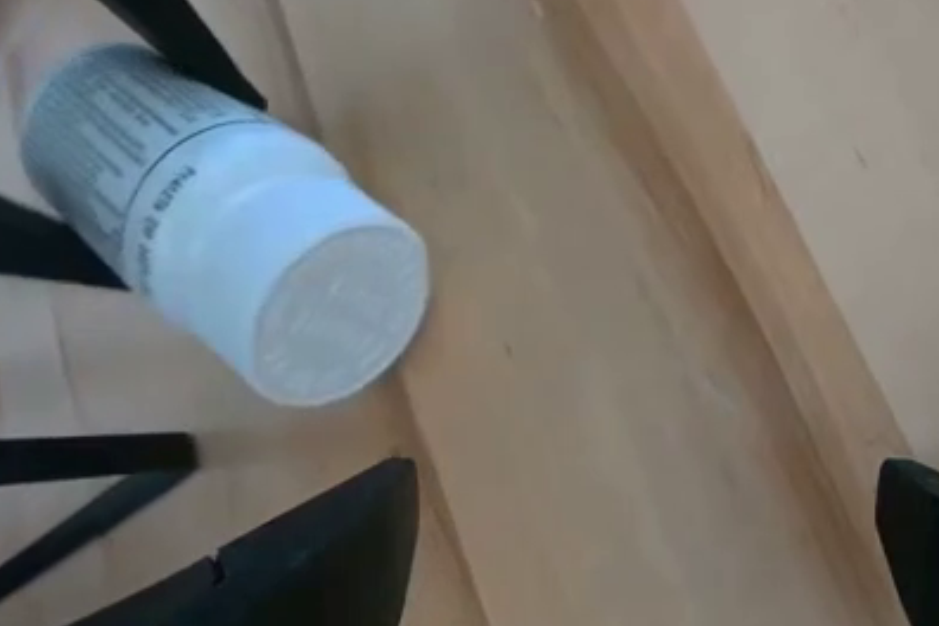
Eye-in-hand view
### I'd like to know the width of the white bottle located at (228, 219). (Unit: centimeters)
4 cm

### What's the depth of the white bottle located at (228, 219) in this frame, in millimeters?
142 mm

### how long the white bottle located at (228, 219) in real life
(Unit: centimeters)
10 cm

